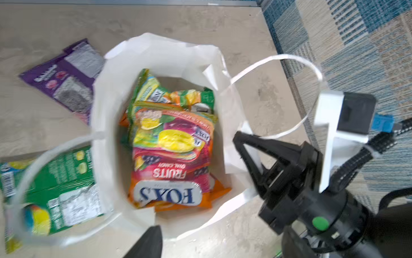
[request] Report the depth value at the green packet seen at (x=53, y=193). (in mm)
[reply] 346mm
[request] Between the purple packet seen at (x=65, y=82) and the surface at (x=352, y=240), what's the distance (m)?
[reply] 0.504m
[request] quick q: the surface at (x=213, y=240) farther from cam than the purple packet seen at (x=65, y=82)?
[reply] Yes
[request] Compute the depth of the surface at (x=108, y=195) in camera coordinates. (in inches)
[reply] 7.6in
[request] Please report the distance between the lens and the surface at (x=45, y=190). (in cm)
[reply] 34.3cm
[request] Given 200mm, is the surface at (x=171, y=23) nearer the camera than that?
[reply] No
